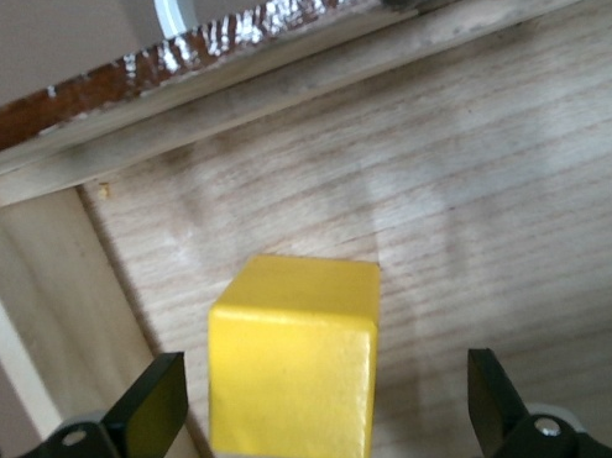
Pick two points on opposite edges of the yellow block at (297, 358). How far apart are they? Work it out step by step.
Actual span ≈ 4.7 cm
Edges: (209, 353), (374, 364)
Span in the image = √((374 − 209)² + (364 − 353)²) = 165 px
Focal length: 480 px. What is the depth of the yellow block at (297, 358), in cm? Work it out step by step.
Distance = focal length × actual span ÷ span in the image = 480 × 4.7 ÷ 165 = 13.7 cm
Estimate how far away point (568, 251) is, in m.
0.18
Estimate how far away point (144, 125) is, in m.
0.14
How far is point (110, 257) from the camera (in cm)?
18.6
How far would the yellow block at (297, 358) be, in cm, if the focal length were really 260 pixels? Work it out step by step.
Distance = focal length × actual span ÷ span in the image = 260 × 4.7 ÷ 165 = 7.4 cm
